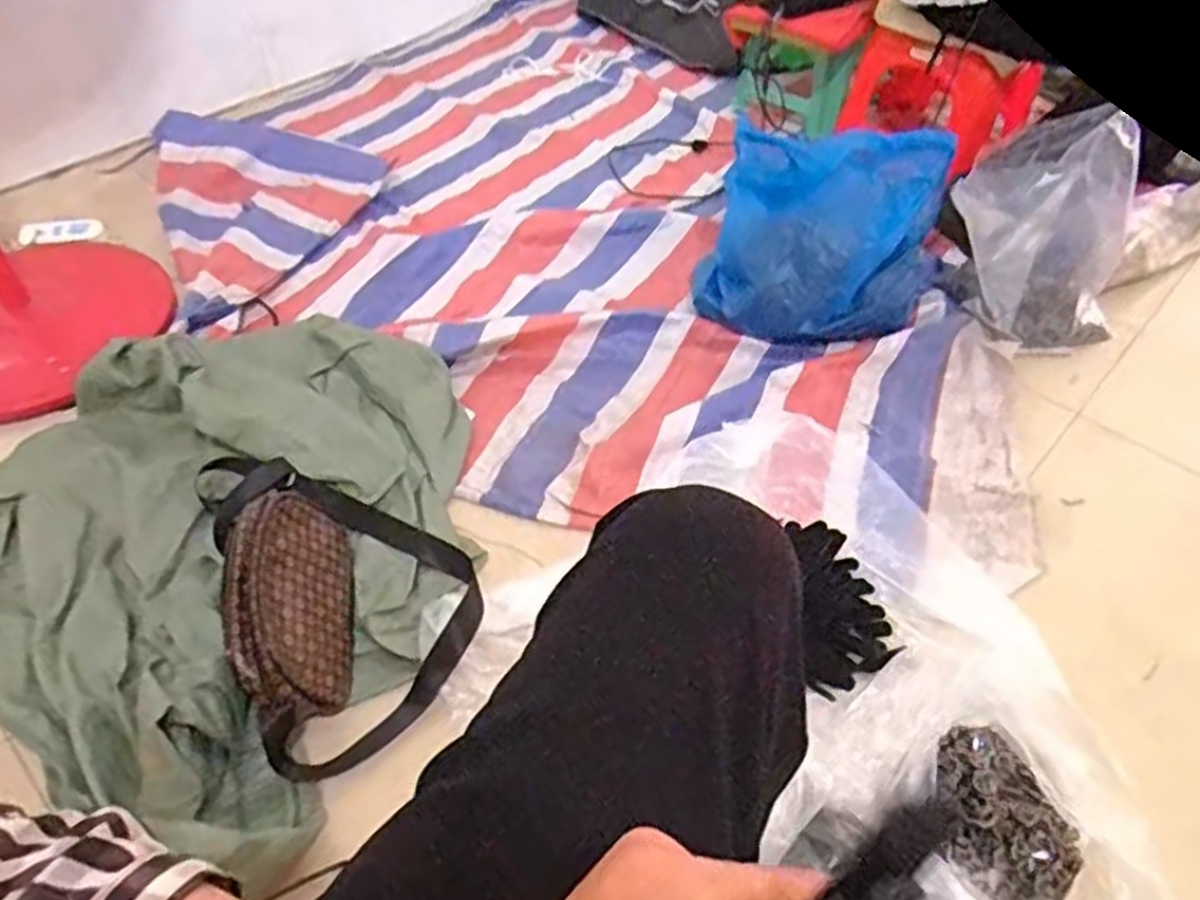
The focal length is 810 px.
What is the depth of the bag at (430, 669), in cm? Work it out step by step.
Edge pixels: (291, 465), (293, 783)
Real size ≈ 33.0 cm
Size in the image = √((293 - 291)² + (783 - 465)²) = 318 px
Depth = focal length × real size / size in the image = 810 × 33.0 / 318 = 84.1 cm
